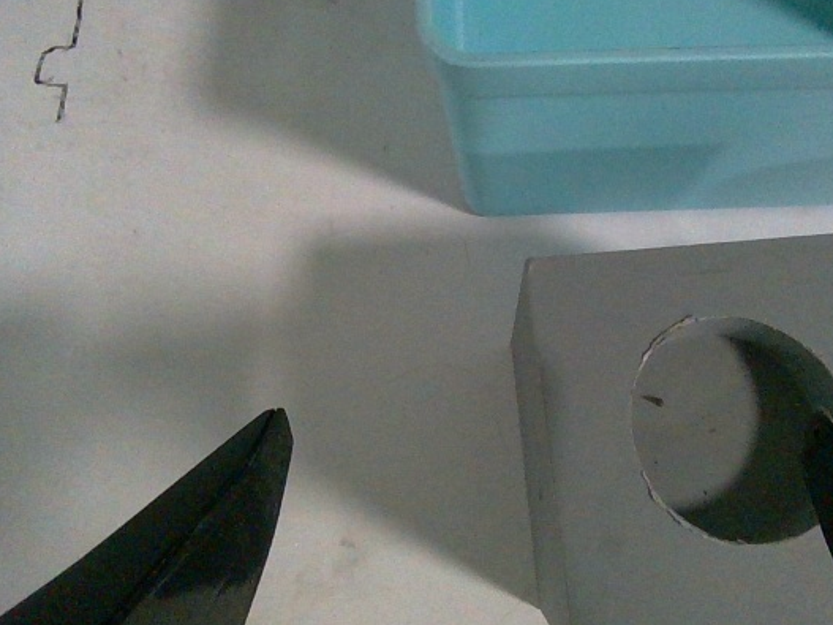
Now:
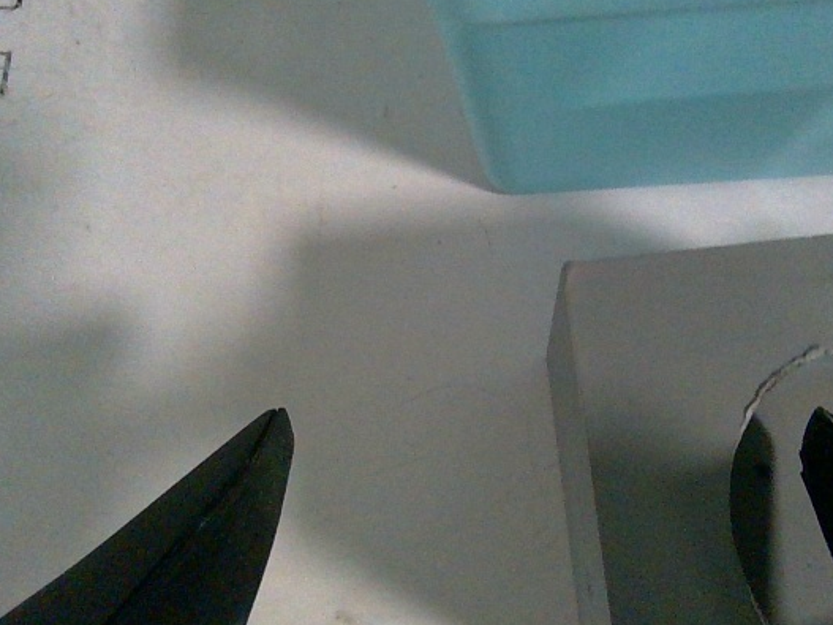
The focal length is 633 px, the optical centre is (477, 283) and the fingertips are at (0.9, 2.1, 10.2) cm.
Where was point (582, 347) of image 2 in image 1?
[535, 314]
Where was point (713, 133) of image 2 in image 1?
[637, 173]
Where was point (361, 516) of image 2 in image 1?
[360, 465]
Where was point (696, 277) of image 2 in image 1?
[615, 269]
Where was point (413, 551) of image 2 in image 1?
[403, 491]
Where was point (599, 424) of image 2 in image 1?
[546, 366]
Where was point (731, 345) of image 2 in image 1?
[633, 314]
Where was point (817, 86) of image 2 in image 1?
[712, 143]
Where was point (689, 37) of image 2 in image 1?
[616, 111]
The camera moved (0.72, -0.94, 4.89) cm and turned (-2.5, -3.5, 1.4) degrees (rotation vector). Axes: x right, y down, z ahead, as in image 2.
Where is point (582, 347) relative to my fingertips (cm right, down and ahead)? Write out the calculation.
Match in image 1: (535, 314)
Lens distortion: small
Without the rotation = (535, 314) rotated by (2.5, 3.5, -1.4) degrees = (575, 285)
Parallax in y = 285 − 347 = -62 px
Pixels from centre = 285 − 283 = 2 px
Depth = (focal length × move down − pixels from centre × move ahead) ÷ parallax = (633 × (-0.94) − 2 × 4.89) ÷ (-62) = (-595.02 − 9.78) ÷ (-62) = -604.8 ÷ (-62) = 9.8 cm
Right of the camera = (x − centre x) × depth ÷ focal length = (582 − 477) × 9.8 ÷ 633 = 1.6 cm
Down from the camera = (y − centre y) × depth ÷ focal length = (347 − 283) × 9.8 ÷ 633 = 1.0 cm
Offset = (right, down, depth) − fingertips = (1.6, 1.0, 9.8) − (0.9, 2.1, 10.2) = (0.7, -1.1, -0.4) cm
Between the fingers? maybe
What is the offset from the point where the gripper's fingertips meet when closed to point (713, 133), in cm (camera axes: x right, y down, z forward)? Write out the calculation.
Match in image 1: (637, 173)
Lens distortion: small
Without the rotation = (637, 173) rotated by (2.5, 3.5, -1.4) degrees = (677, 138)
Parallax in x = 677 − 713 = -36 px
Pixels from centre = 677 − 477 = 200 px
Depth = (focal length × move right − pixels from centre × move ahead) ÷ parallax = (633 × 0.72 − 200 × 4.89) ÷ (-36) = (455.76 − 978) ÷ (-36) = -522.24 ÷ (-36) = 14.5 cm
Right of the camera = (x − centre x) × depth ÷ focal length = (713 − 477) × 14.5 ÷ 633 = 5.4 cm
Down from the camera = (y − centre y) × depth ÷ focal length = (133 − 283) × 14.5 ÷ 633 = -3.4 cm
Offset = (right, down, depth) − fingertips = (5.4, -3.4, 14.5) − (0.9, 2.1, 10.2) = (4.5, -5.5, 4.3) cm
Between the fingers? no
